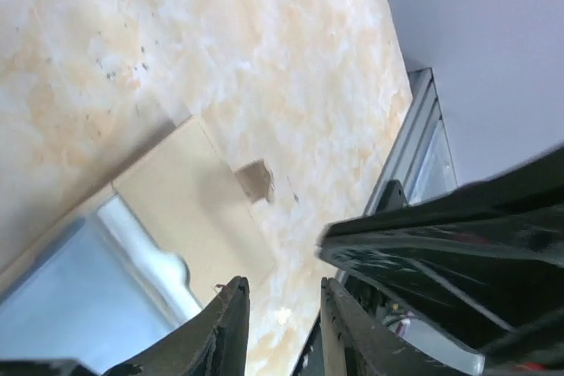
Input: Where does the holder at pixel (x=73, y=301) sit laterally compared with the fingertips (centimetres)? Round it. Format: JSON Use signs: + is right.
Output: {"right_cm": -9}
